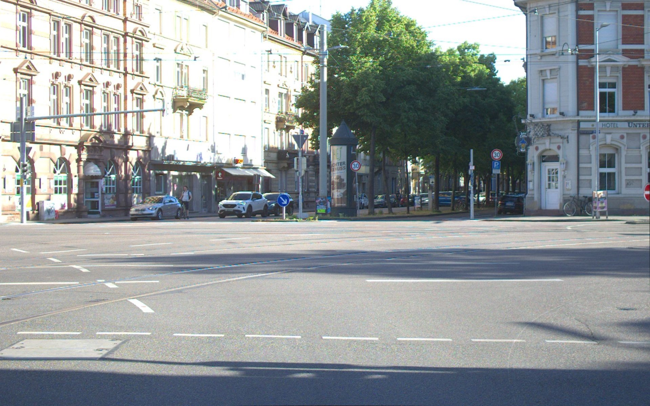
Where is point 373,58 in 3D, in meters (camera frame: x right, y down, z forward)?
(2.90, -7.93, 66.12)

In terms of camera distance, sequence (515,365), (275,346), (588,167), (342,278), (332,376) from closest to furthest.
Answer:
1. (332,376)
2. (515,365)
3. (275,346)
4. (342,278)
5. (588,167)

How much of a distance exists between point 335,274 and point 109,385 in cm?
985

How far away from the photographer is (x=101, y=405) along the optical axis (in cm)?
761

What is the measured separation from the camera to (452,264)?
786 inches

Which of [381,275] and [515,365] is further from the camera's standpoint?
[381,275]

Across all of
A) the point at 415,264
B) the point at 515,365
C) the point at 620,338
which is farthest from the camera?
the point at 415,264

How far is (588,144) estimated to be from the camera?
2263 inches

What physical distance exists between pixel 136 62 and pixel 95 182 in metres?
8.84

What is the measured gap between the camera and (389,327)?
466 inches

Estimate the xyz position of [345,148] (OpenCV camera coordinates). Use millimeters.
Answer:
(1293, -2819, 65186)

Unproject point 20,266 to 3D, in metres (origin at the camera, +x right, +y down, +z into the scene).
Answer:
(-5.14, 1.14, 19.72)

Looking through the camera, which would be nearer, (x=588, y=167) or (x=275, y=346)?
(x=275, y=346)

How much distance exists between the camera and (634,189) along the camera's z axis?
189 feet

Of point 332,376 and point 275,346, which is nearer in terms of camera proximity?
point 332,376

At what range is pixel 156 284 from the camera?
16115 millimetres

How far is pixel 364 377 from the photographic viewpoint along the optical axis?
886 centimetres

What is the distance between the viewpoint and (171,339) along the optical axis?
10553 mm

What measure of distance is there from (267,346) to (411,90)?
58.9 metres

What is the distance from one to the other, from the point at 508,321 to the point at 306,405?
5.16 meters

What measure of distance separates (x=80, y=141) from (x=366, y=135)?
18.1 meters

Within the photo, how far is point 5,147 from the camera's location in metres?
59.0

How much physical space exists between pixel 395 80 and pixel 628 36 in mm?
14161
